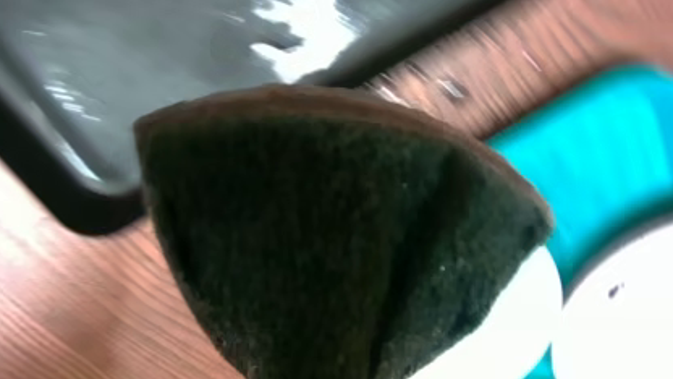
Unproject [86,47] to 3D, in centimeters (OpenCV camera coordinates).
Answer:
(-12.2, -6.9, 25.3)

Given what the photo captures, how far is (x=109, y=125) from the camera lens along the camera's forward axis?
0.892 feet

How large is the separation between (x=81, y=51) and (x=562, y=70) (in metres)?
0.261

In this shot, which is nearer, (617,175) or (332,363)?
(332,363)

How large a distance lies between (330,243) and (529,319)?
1.152 feet

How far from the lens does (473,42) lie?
0.294 m

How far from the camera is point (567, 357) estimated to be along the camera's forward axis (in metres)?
0.406

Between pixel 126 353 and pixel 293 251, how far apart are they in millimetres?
330

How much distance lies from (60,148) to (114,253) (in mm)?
74

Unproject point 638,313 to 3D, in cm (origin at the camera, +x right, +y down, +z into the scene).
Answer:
(22.6, 9.3, 39.8)

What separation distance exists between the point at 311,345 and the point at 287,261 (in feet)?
0.037

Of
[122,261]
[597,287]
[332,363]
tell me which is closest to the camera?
[332,363]

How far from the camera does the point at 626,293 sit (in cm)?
38.5

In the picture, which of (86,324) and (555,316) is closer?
(86,324)

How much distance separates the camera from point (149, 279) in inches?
12.84

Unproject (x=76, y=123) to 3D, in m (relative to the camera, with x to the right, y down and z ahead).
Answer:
(-0.135, -0.034, 0.269)

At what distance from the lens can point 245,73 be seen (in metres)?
0.273

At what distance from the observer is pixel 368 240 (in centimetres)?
7.1

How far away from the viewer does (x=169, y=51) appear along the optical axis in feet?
0.856

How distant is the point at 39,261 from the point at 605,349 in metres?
0.412

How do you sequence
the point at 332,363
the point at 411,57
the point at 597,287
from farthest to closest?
the point at 597,287, the point at 411,57, the point at 332,363

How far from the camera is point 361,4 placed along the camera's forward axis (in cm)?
26.8
